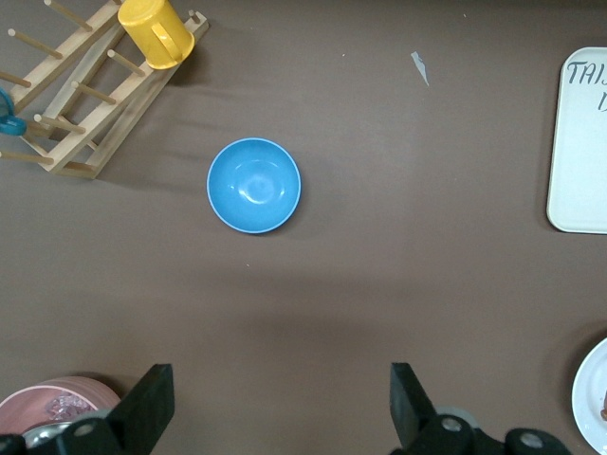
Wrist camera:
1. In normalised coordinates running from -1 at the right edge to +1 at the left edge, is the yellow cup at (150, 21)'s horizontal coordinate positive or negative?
Positive.
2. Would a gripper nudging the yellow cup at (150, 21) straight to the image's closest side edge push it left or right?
Left.
